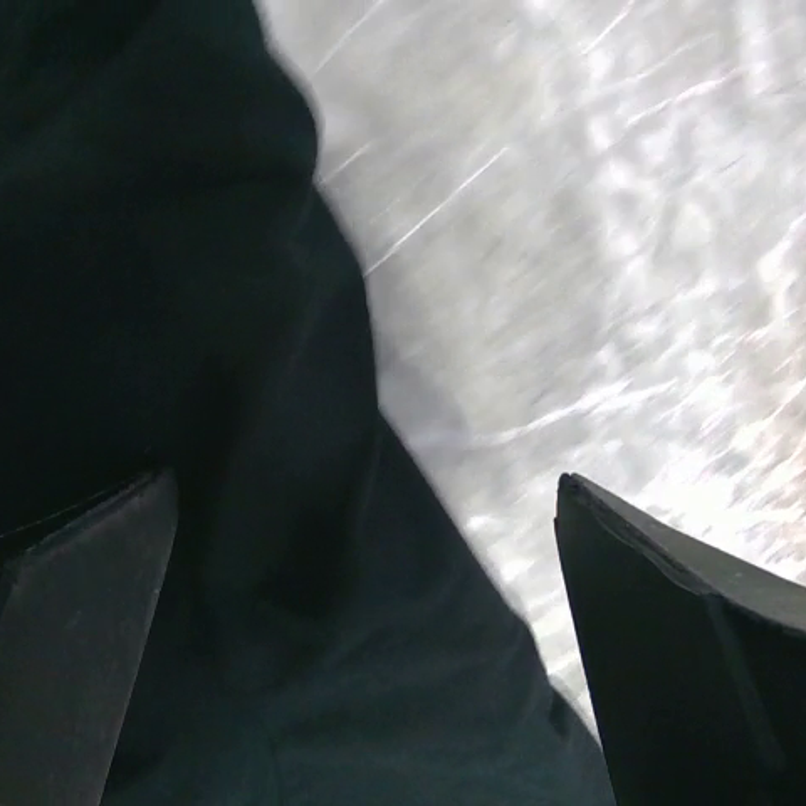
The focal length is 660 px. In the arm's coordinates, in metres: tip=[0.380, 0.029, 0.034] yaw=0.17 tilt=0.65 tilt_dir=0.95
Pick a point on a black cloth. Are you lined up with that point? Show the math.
Black cloth: at (111, 284)
Going straight down, the gripper lands at: (327, 444)
Offset right in the picture ~ -0.043 m
Offset up in the picture ~ 0.045 m
Picture right, in the arm's axes = (cos(yaw), sin(yaw)) = (cos(0.17), sin(0.17)) = (0.986, 0.169)
Picture up, in the arm's axes = (-sin(yaw), cos(yaw)) = (-0.169, 0.986)
Move = offset right * picture right + offset up * picture up = -0.043 * (0.986, 0.169) + 0.045 * (-0.169, 0.986) = (-0.050, 0.037) m
Goal = tip + move = (0.380, 0.029) + (-0.050, 0.037) = (0.330, 0.066) m
Length of the move = sqrt((-0.050)**2 + 0.037**2) = 0.062 m
Lined up (within 0.02 m)? 0.062 >= 0.02, so no
